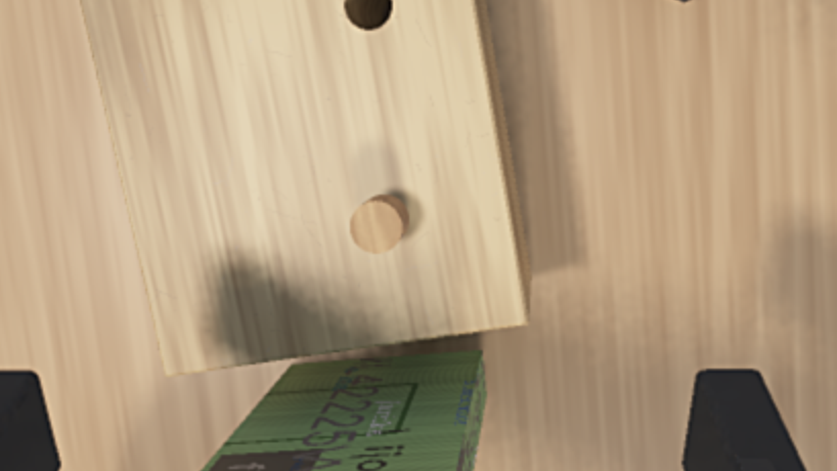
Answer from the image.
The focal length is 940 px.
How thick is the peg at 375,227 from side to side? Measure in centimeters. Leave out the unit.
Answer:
0.9
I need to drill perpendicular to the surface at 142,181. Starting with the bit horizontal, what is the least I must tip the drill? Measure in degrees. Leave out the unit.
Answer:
90
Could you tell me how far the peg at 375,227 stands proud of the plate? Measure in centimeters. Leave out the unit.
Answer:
0.8
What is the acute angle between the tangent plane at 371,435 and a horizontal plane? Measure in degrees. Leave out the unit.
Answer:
90
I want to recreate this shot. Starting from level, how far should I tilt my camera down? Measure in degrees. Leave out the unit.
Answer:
77
